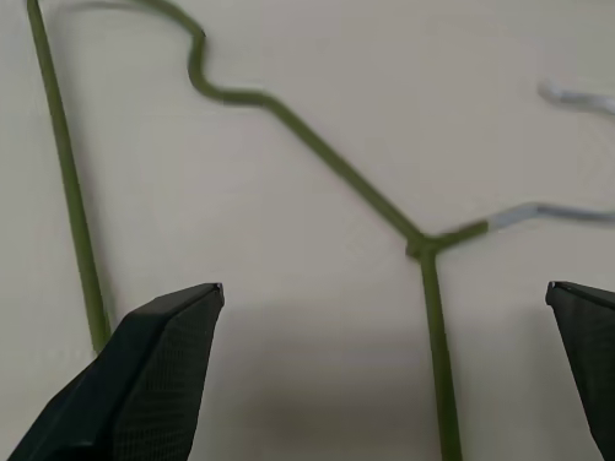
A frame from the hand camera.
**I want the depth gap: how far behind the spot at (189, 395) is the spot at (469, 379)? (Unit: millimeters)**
23 mm, approximately.

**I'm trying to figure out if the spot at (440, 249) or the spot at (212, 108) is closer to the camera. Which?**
The spot at (440, 249), by the look of it.

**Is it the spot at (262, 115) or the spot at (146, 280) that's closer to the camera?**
Going with the spot at (146, 280).

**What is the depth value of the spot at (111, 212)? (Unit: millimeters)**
About 130 mm.

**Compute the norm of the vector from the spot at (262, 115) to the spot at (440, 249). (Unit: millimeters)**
It's about 66 mm.

